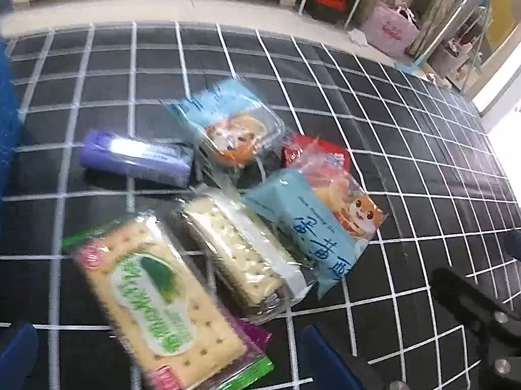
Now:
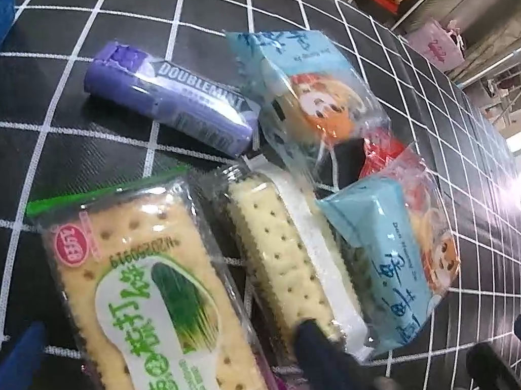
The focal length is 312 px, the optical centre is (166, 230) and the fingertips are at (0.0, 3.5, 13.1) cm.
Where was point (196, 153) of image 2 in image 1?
[159, 191]
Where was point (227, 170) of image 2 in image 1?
[179, 198]
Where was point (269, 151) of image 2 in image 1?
[207, 179]
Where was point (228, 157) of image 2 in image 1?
[180, 188]
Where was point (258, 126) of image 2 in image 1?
[196, 164]
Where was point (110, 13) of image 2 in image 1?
[86, 106]
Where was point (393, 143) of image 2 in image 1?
[303, 144]
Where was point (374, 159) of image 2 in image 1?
[294, 159]
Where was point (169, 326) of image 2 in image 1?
[155, 291]
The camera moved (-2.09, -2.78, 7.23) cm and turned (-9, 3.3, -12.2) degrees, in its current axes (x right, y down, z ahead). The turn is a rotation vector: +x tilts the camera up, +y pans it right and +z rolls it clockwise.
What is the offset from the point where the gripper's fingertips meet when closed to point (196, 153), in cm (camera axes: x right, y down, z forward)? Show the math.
Same point in image 1: (159, 191)
Lens distortion: small
Without the rotation = (159, 191) rotated by (9, -3.3, 12.2) degrees = (155, 137)
Parallax in x = 155 − 196 = -41 px
Pixels from centre = 155 − 166 = -11 px
Depth = (focal length × move right − pixels from centre × move ahead) / parallax = (312 × (-2.09) − (-11) × 7.23) / (-41) = (-652.08 − (-79.53)) / (-41) = -572.55 / (-41) = 14.0 cm
Right of the camera ≈ 1.4 cm
Down from the camera ≈ -3.6 cm
Offset = (right, down, depth) − fingertips = (1.4, -3.6, 14.0) − (0.0, 3.5, 13.1) = (1.4, -7.1, 0.9) cm
Would the fingertips close on that exact spot? no
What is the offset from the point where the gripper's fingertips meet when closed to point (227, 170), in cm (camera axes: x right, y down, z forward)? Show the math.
Same point in image 1: (179, 198)
Lens distortion: small
Without the rotation = (179, 198) rotated by (9, -3.3, 12.2) degrees = (173, 149)
Parallax in x = 173 − 227 = -54 px
Pixels from centre = 173 − 166 = 7 px
Depth = (focal length × move right − pixels from centre × move ahead) / parallax = (312 × (-2.09) − 7 × 7.23) / (-54) = (-652.08 − 50.61) / (-54) = -702.69 / (-54) = 13.0 cm
Right of the camera = (x − centre x) × depth / focal length = (227 − 166) × 13.0 / 312 = 2.5 cm
Down from the camera = (y − centre y) × depth / focal length = (170 − 230) × 13.0 / 312 = -2.5 cm
Offset = (right, down, depth) − fingertips = (2.5, -2.5, 13.0) − (0.0, 3.5, 13.1) = (2.5, -6.0, -0.1) cm
Would the fingertips close on that exact spot? no
